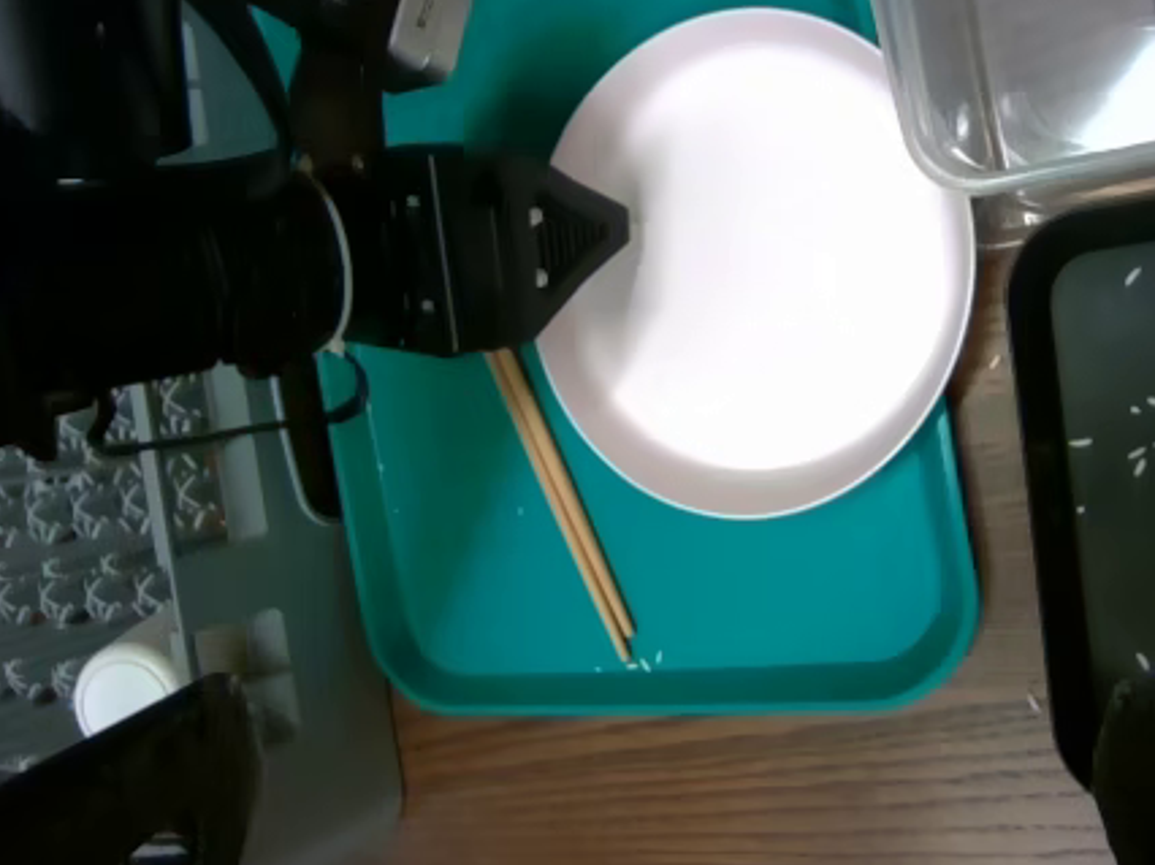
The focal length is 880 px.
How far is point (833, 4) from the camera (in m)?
0.327
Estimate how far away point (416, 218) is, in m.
0.272
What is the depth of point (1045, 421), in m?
0.301
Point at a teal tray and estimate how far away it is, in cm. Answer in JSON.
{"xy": [803, 611], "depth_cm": 35.1}
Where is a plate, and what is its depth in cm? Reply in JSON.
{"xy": [749, 351], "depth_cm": 35.0}
